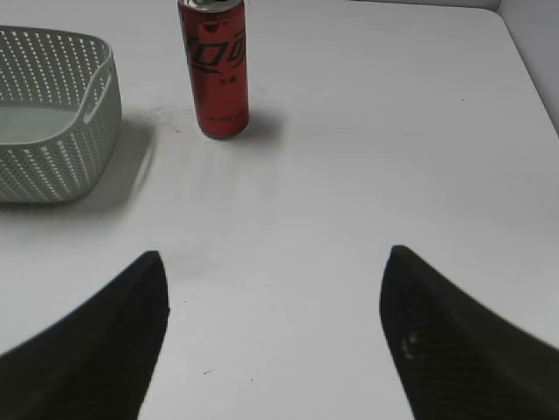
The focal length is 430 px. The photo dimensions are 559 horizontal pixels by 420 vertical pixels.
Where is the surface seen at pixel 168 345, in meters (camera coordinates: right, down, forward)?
(-0.081, 0.108, 0.309)

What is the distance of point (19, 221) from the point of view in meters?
0.373

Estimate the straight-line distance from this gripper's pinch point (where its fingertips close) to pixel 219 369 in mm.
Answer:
206

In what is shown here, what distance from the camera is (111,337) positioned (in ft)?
0.263

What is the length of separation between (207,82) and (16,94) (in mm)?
221

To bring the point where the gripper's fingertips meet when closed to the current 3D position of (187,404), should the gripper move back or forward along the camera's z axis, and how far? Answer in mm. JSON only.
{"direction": "forward", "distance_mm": 164}

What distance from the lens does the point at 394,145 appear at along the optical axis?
43.6cm

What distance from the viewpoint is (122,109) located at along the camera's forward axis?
1.524ft

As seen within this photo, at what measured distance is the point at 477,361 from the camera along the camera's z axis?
0.074m

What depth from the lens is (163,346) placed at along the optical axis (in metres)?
0.308

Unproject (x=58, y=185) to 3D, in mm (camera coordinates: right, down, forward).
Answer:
(-182, -7, 353)

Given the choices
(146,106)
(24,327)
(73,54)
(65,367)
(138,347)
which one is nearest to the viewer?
(65,367)

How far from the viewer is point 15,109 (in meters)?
0.456

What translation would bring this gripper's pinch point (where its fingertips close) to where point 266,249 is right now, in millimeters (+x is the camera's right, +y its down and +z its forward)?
(-11, 21, 237)

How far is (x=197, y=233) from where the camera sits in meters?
0.367

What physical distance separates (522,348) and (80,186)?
0.367m

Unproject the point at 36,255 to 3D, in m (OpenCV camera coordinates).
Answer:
(-0.200, 0.050, 0.353)

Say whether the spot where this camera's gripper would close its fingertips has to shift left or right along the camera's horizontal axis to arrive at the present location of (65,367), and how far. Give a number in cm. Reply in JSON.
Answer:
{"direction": "left", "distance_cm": 3.2}

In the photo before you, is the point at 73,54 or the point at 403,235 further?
the point at 73,54

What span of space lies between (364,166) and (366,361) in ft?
0.609

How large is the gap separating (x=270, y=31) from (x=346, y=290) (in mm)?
374

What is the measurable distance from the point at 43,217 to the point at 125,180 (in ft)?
0.244

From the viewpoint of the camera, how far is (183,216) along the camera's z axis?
1.241 feet

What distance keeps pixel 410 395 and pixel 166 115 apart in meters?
0.409

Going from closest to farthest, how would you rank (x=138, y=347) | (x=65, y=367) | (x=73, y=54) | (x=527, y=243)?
(x=65, y=367)
(x=138, y=347)
(x=527, y=243)
(x=73, y=54)

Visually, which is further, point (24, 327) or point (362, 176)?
point (362, 176)

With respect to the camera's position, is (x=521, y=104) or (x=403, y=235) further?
(x=521, y=104)
